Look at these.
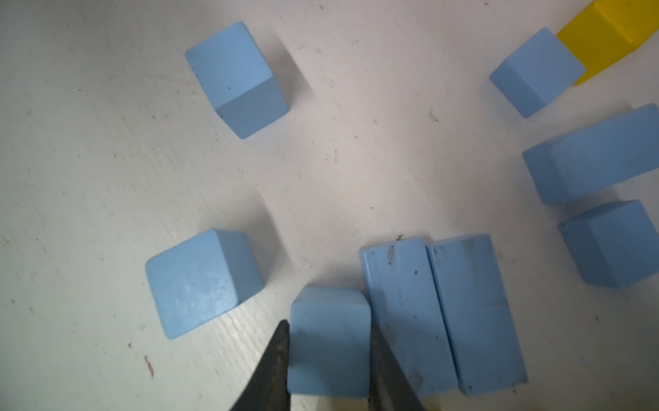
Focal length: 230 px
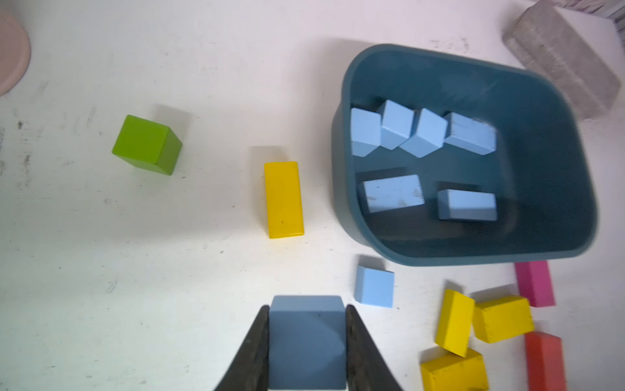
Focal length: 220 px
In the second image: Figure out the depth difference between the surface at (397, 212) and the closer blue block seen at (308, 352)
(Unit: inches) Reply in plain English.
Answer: Depth difference is 5.8 in.
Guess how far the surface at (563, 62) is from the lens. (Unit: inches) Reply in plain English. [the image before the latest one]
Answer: Depth: 4.7 in.
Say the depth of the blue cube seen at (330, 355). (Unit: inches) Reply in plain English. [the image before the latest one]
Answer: Depth: 3.3 in.
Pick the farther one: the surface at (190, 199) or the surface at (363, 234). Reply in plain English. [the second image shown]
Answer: The farther one is the surface at (190, 199).
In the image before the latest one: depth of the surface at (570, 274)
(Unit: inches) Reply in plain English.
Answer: Depth: 4.7 in.
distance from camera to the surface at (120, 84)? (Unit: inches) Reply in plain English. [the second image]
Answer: I'd estimate 7.5 in.
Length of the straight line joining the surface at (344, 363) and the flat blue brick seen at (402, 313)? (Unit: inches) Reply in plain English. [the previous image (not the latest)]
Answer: They're about 1.4 in apart.
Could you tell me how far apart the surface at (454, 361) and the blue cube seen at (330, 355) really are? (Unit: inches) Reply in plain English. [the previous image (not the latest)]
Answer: I get 2.4 in.
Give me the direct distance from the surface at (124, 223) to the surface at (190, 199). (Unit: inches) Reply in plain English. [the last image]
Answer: Straight line: 1.9 in.
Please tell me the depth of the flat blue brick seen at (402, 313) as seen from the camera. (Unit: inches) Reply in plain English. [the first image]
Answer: The flat blue brick seen at (402, 313) sits about 4.1 in away.
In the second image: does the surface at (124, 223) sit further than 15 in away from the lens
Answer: No.
